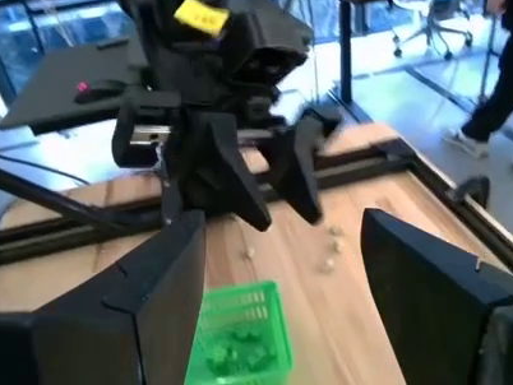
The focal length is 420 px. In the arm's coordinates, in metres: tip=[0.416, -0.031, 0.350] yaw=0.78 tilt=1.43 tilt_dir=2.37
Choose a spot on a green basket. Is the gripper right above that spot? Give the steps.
Green basket: pixel (262, 306)
Going straight down, the gripper lands: below the image
Offset right in the image ~ -0.041 m
Offset up in the image ~ 0.254 m
Image right, in the arm's axes = (cos(yaw), sin(yaw)) = (cos(0.78), sin(0.78)) = (0.711, 0.703)
Image up, in the arm's axes = (-sin(yaw), cos(yaw)) = (-0.703, 0.711)
Move = offset right * image right + offset up * image up = -0.041 * (0.711, 0.703) + 0.254 * (-0.703, 0.711) = (-0.208, 0.152) m
Target = tip + move = (0.416, -0.031) + (-0.208, 0.152) = (0.208, 0.121) m
Distance to move = sqrt((-0.208)**2 + 0.152**2) = 0.258 m
Lined up (within 0.02 m)? 0.258 >= 0.02, so no
